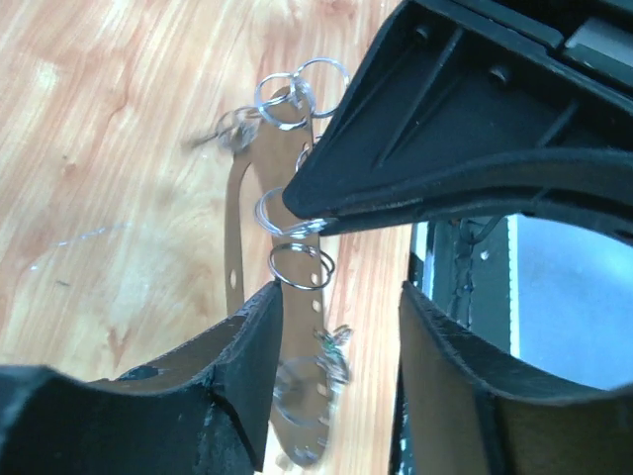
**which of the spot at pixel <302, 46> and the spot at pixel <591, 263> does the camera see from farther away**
the spot at pixel <591, 263>

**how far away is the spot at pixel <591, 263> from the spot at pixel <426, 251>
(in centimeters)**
25.8 cm

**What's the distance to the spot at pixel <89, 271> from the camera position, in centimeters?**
26.5 cm

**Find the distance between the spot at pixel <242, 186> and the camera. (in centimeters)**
32.3 cm

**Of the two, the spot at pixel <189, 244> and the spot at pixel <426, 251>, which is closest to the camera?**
the spot at pixel <189, 244>

